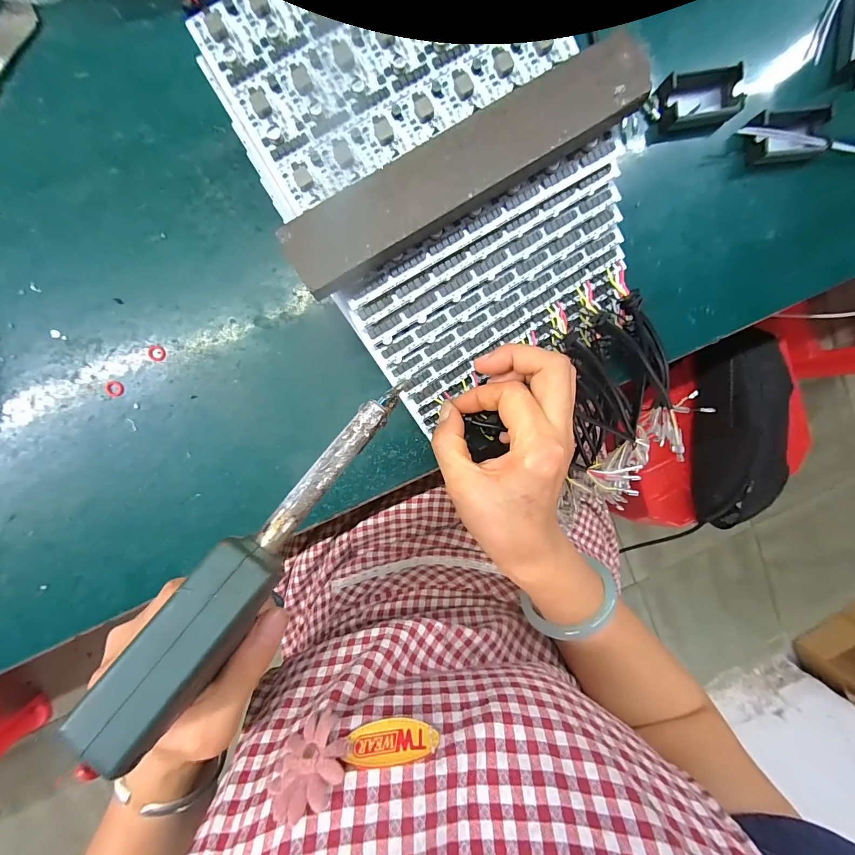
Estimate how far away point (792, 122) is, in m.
0.259
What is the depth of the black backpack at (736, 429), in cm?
50.7
